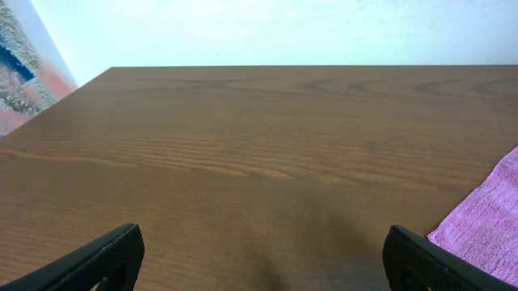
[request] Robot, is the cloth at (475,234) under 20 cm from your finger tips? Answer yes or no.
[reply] No
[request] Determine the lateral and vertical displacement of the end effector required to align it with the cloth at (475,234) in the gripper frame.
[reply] 20.5 cm to the right; 11.2 cm down
